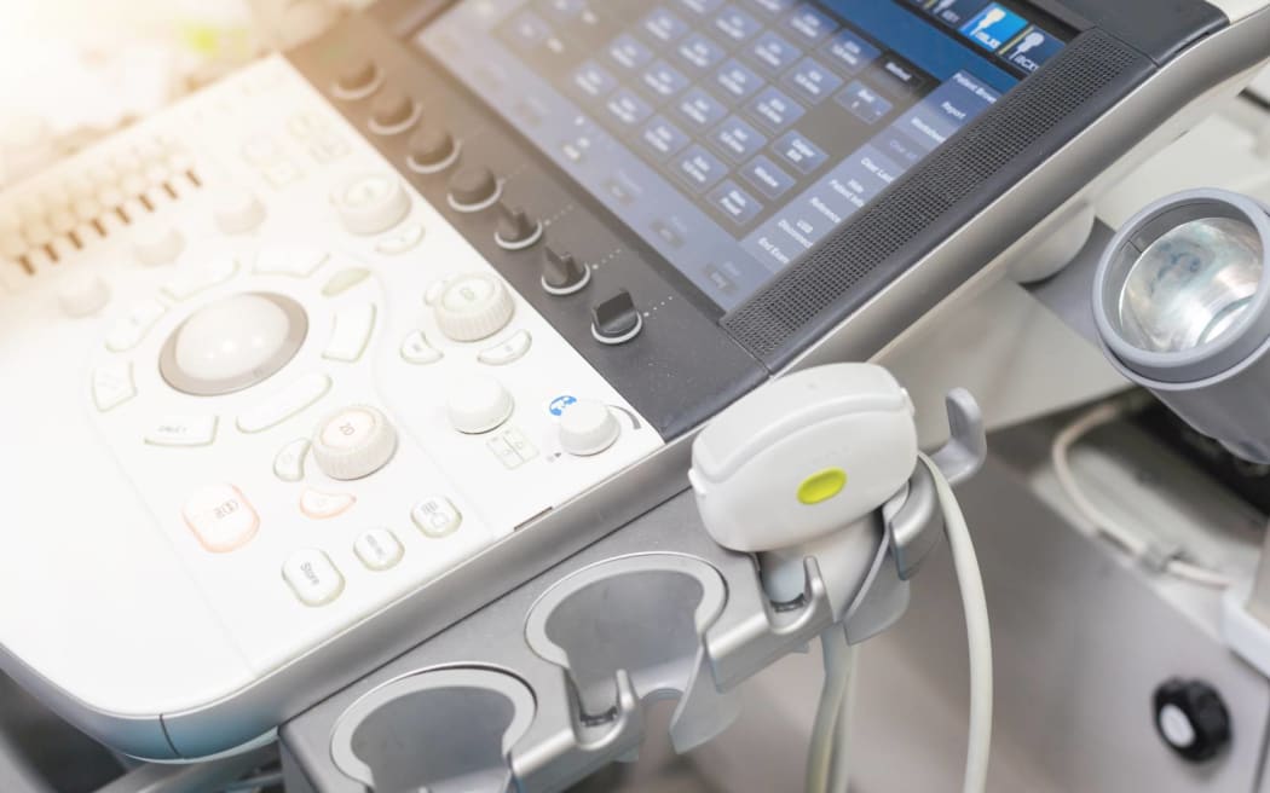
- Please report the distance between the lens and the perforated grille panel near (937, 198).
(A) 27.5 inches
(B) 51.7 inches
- (A)
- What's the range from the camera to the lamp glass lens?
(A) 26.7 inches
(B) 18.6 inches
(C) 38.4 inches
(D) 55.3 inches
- (A)
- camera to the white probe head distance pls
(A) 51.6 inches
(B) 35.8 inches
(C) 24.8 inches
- (C)
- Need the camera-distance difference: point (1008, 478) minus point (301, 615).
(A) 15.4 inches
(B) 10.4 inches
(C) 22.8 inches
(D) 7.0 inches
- (B)
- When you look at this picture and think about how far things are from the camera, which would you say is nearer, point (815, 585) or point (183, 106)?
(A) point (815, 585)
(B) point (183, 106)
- (A)
